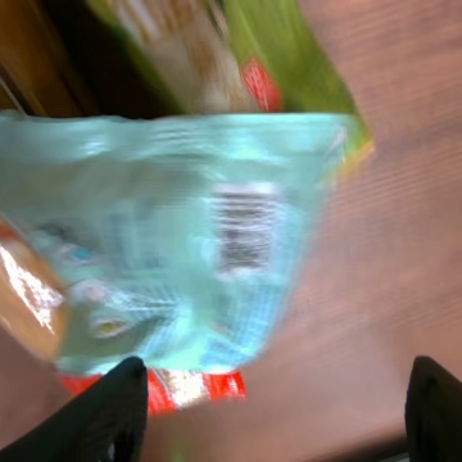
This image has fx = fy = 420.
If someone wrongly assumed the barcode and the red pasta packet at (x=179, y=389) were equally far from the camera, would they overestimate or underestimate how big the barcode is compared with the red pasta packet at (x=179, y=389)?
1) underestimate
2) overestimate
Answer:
2)
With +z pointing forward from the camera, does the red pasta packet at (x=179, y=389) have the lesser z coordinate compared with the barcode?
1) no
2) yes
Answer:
1)
